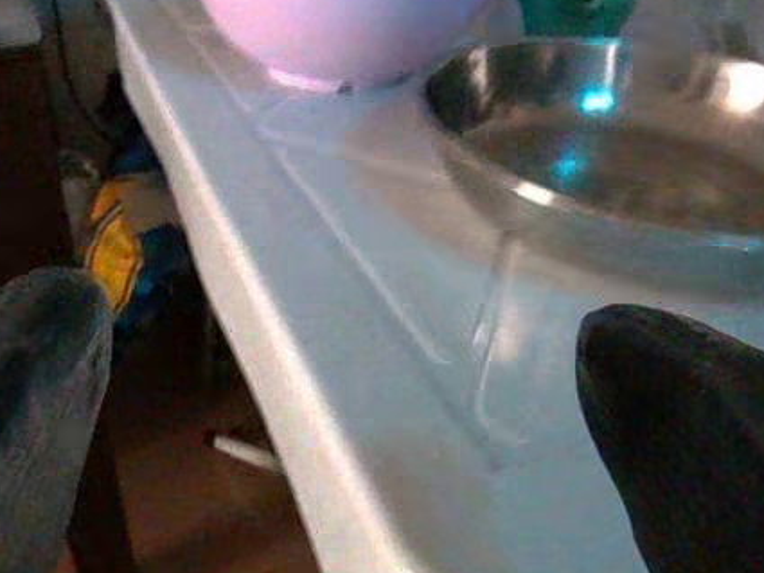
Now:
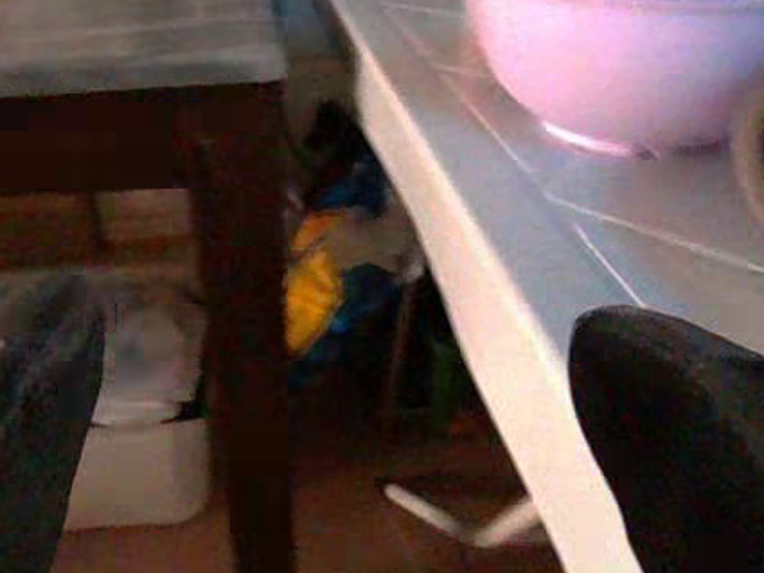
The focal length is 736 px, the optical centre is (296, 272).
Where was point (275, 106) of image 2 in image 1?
[39, 73]
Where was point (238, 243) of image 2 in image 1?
[18, 210]
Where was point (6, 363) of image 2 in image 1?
on the gripper
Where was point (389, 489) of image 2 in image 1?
[217, 441]
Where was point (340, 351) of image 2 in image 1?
[155, 313]
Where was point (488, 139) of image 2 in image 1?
[220, 86]
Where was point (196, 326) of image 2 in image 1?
hidden
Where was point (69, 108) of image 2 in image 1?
out of view
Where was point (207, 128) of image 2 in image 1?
out of view
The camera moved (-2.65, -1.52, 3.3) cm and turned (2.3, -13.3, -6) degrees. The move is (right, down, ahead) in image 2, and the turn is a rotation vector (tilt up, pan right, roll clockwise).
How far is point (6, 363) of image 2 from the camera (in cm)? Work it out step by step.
In image 1: it moves with the camera, so can't triangulate
Depth ≈ 7.3 cm
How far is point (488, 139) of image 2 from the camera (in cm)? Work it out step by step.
In image 1: (220, 86)
Lens distortion: small
With the camera's turn undone = (220, 86) rotated by (-2.3, 13.3, 6) degrees = (410, 118)
Shift in x = 410 − 488 = -78 px
Pixels from centre = 410 − 296 = 114 px
Depth = (focal length × move right − pixels from centre × move ahead) ÷ shift = (736 × (-2.65) − 114 × 3.3) ÷ (-78) = (-1950.4 − 376.2) ÷ (-78) = -2326.6 ÷ (-78) = 29.8 cm
